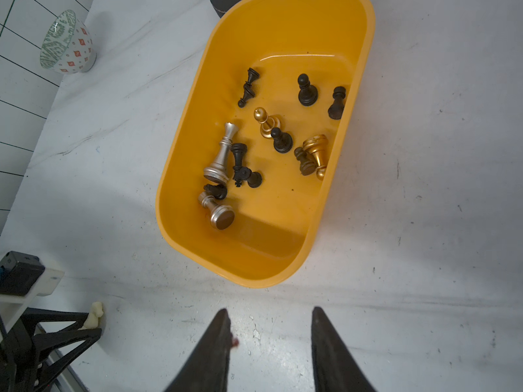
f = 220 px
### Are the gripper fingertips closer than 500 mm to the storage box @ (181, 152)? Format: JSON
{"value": true}

